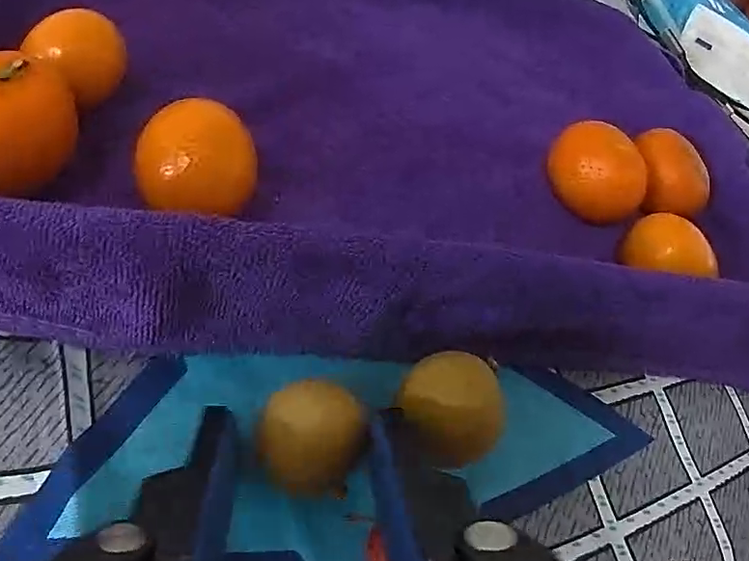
[request] Estimate the distance from the camera to the purple towel.
(A) 0.395 m
(B) 0.109 m
(C) 0.207 m
[reply] (C)
[request] Would you mind estimating how wide the small yellow fruit is?
[reply] 0.022 m
